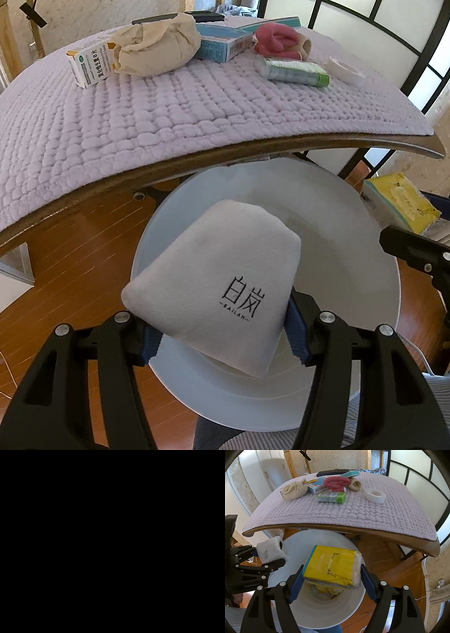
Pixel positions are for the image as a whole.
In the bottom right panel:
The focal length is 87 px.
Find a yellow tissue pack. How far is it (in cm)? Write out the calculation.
Position in the image: (333, 567)
Endpoints: (305, 564), (360, 571)
Size in pixels = sqrt((360 - 305)**2 + (571 - 564)**2) = 55 px
True size ~ 6.7 cm
Distance = focal length * true size / size in pixels = 87 * 6.7 / 55 = 10.6 cm
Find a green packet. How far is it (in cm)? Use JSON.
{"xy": [331, 497], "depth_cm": 15.3}
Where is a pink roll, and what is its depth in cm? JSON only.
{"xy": [336, 483], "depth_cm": 16.8}
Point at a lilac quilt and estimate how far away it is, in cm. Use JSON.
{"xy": [351, 513], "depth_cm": 14.1}
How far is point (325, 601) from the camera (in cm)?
31.0
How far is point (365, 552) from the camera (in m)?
0.951
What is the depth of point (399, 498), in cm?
16.4
